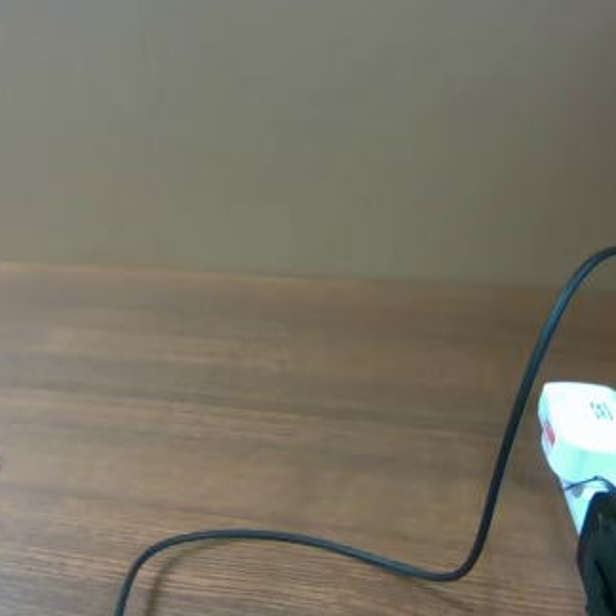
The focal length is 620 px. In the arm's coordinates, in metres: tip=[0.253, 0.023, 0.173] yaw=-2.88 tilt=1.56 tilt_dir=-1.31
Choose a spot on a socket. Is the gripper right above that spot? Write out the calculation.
Socket: pixel (615, 436)
Spot straight below the gripper: below the picture
Error right in the picture ≈ 0.174 m
Error up in the picture ≈ 0.189 m
Picture right, in the arm's axes = (cos(yaw), sin(yaw)) = (cos(-2.88), sin(-2.88)) = (-0.966, -0.259)
Picture up, in the arm's axes = (-sin(yaw), cos(yaw)) = (0.259, -0.966)
Move = error right × picture right + error up × picture up = 0.174 × (-0.966, -0.259) + 0.189 × (0.259, -0.966) = (-0.119, -0.228) m
Target = tip + move = (0.253, 0.023) + (-0.119, -0.228) = (0.134, -0.205) m
Length of the move = √((-0.119)² + (-0.228)²) = 0.257 m
Lined up (within 0.02 m)? 0.257 ≥ 0.02, so no
